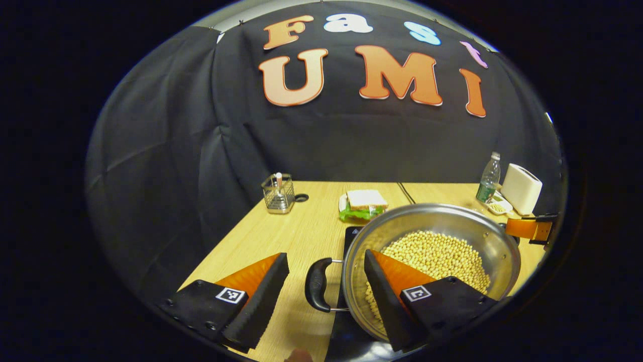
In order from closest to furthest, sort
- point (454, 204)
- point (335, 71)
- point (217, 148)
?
point (454, 204) → point (335, 71) → point (217, 148)

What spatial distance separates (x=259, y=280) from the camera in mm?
89

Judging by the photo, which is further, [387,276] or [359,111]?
[359,111]

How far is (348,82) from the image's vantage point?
0.504 metres

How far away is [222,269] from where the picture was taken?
0.236m

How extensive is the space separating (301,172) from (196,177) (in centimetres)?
47.7

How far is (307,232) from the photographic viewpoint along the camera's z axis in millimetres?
360

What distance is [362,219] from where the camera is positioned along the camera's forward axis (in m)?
0.389

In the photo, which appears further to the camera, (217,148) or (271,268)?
(217,148)

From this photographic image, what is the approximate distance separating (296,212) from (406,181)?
51.2cm

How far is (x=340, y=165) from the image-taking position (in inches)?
26.92

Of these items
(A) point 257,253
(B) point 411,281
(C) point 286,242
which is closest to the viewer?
(B) point 411,281

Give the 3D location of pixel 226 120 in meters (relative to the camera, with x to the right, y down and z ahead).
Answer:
(-0.460, -0.347, 0.620)

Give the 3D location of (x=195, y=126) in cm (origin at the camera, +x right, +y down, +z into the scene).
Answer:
(-53.4, -27.2, 48.0)

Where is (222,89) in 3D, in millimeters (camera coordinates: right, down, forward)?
(-486, -521, 541)

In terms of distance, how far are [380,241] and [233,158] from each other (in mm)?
764

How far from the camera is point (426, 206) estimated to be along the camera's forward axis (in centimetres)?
22.6

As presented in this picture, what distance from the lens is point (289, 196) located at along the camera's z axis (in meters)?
0.462

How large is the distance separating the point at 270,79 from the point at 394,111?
55.3cm

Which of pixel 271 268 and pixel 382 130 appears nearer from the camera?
pixel 271 268

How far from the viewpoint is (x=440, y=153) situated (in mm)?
560

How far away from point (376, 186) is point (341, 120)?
12.70 inches

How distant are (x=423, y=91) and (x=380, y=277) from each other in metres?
0.716
